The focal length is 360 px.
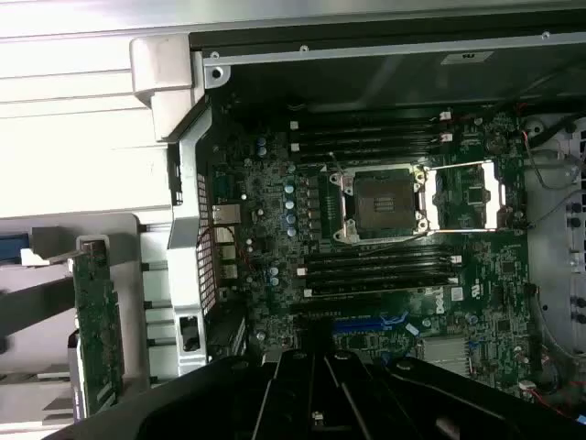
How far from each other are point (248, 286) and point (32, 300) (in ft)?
0.596

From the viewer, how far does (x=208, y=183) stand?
1.057ft

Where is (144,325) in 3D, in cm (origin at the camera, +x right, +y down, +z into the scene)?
(-15.2, 10.4, 36.9)

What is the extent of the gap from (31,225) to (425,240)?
0.396 m

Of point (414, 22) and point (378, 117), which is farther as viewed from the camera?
point (378, 117)

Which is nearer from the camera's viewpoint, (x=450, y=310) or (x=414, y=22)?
(x=414, y=22)

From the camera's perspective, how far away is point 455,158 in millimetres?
352

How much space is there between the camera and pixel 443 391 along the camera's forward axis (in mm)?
89

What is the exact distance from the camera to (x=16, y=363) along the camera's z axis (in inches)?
14.37

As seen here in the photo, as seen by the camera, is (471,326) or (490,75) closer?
(490,75)

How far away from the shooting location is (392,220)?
352mm

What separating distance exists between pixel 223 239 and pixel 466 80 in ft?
0.796

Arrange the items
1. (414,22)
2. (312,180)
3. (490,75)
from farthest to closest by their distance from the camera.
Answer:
(312,180) → (490,75) → (414,22)

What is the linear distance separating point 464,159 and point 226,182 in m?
0.234

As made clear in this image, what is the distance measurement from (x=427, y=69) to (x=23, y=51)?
390mm

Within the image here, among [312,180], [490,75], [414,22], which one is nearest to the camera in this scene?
[414,22]

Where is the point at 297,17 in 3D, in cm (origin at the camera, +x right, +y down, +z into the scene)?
(0.5, -20.7, 35.8)

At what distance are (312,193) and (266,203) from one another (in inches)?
1.79

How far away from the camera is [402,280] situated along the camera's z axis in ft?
1.156

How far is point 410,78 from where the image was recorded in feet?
0.905

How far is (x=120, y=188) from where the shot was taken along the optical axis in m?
0.368

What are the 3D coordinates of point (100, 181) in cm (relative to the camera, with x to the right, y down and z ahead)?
(-19.7, -4.4, 36.8)

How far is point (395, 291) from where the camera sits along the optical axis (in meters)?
0.355
